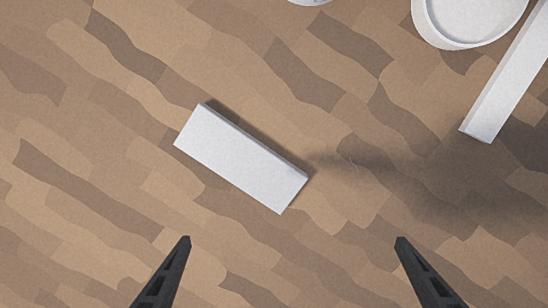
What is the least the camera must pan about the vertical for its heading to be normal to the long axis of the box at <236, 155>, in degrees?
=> approx. 35 deg
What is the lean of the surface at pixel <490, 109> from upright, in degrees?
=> approx. 90 deg
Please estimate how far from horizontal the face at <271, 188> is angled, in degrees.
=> approx. 0 deg
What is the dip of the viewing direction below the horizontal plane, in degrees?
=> approx. 77 deg
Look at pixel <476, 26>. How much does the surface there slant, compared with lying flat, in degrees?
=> approx. 0 deg
